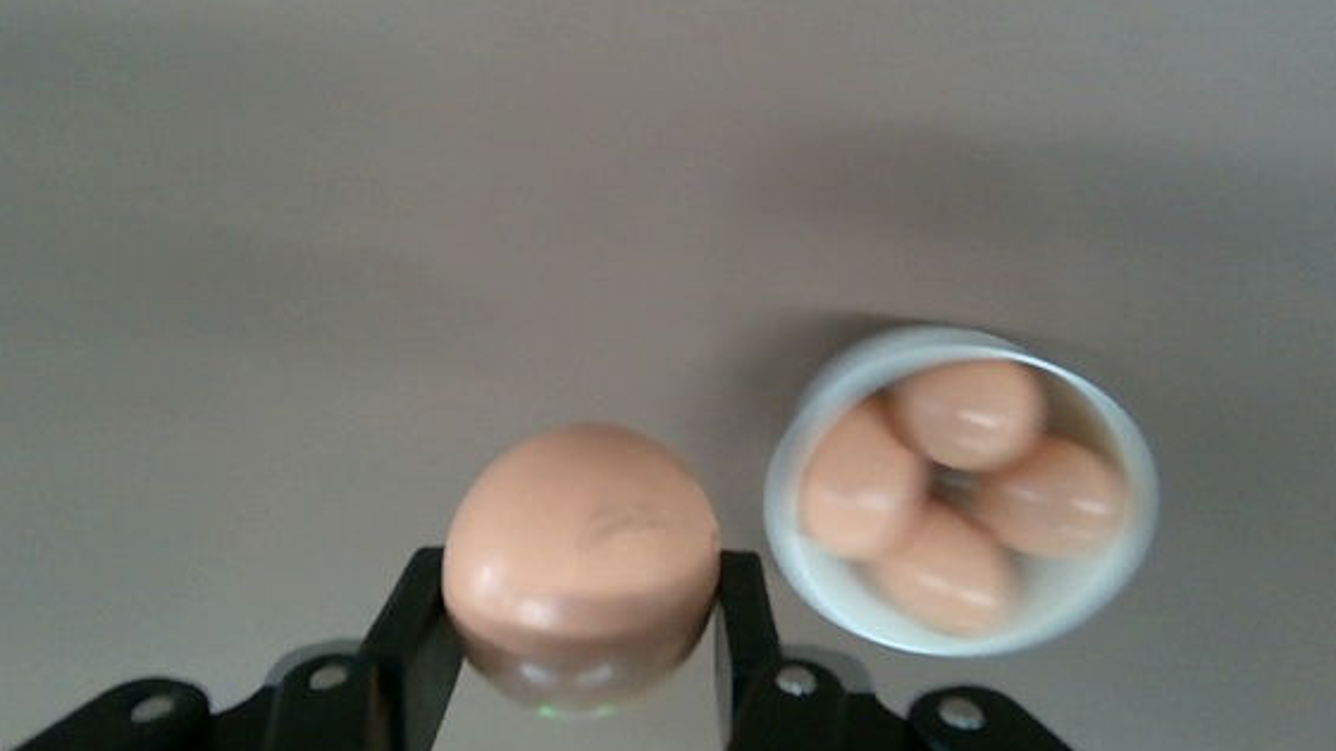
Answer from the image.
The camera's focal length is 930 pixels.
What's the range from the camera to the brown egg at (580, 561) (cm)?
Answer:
13.4 centimeters
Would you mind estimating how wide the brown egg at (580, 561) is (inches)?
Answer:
1.7 inches
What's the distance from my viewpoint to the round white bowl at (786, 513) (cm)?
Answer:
33.2 centimeters
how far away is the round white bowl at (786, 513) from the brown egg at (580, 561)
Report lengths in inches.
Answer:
8.3 inches
